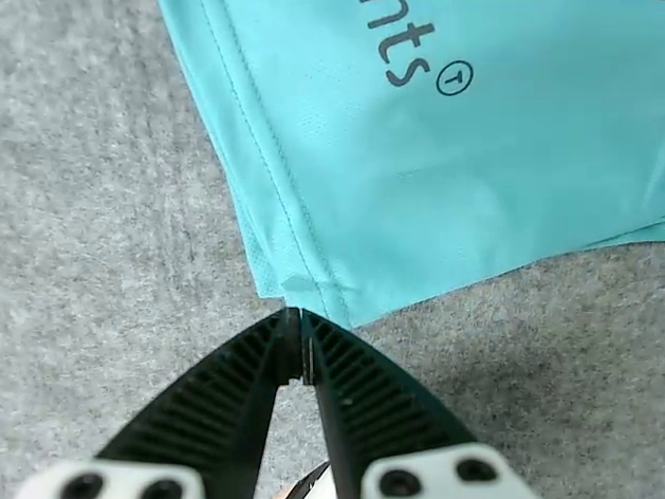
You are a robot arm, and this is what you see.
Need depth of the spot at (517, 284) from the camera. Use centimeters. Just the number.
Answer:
18
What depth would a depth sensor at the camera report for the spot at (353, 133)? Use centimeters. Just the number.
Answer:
16
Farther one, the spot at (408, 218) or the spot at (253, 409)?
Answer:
spot at (408, 218)
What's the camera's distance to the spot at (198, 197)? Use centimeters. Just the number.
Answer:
17
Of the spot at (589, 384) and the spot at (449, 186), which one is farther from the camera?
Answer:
spot at (589, 384)
